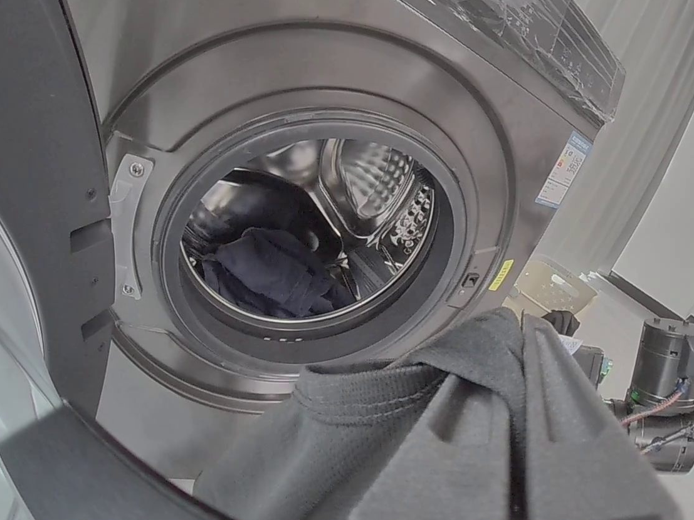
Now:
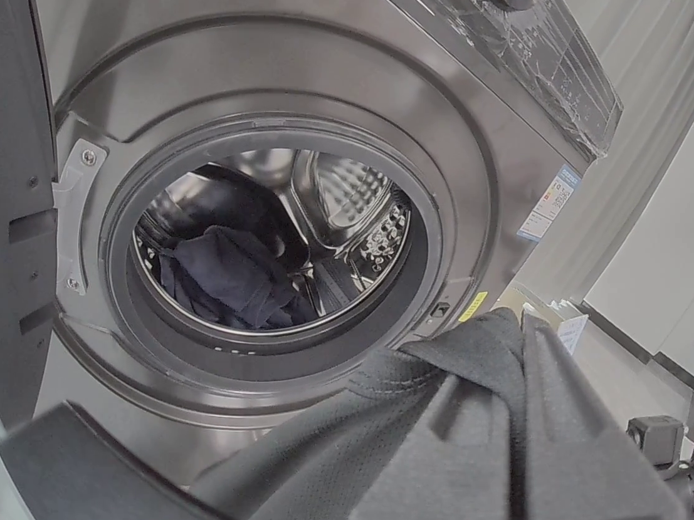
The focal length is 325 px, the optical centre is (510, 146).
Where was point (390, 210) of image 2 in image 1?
[414, 195]
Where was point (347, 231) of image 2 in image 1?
[375, 220]
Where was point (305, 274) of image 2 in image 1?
[340, 264]
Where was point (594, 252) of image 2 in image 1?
[618, 221]
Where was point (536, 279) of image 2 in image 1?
[562, 251]
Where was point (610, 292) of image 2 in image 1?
[637, 261]
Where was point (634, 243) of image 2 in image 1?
[657, 209]
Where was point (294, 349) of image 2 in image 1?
[337, 332]
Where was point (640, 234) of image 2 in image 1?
[662, 200]
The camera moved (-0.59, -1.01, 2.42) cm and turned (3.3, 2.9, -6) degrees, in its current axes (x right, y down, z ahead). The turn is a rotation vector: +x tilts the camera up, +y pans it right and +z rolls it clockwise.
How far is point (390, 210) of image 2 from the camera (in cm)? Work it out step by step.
In image 1: (414, 195)
Lens distortion: small
Without the rotation = (414, 195) rotated by (-3.3, -2.9, 6) degrees = (389, 204)
Shift in y = 204 - 210 = -6 px, too small to triangulate
Depth ≈ 60.7 cm
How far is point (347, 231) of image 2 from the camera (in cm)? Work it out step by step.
In image 1: (375, 220)
Lens distortion: too large to triangulate
Depth ≈ 58.9 cm
